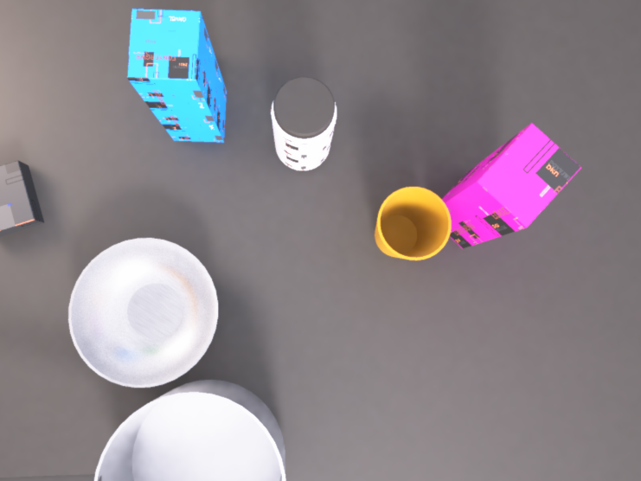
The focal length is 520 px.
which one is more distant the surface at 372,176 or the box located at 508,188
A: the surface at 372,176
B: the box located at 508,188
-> A: the surface at 372,176
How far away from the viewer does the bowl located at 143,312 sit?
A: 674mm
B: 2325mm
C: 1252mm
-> A: 674mm
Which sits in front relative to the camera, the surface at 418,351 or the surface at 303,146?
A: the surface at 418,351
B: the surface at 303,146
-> B: the surface at 303,146
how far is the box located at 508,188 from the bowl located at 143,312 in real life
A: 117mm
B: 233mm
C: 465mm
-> C: 465mm
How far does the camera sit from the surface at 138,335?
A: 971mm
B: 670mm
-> B: 670mm
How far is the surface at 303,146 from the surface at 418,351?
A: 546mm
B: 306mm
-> B: 306mm
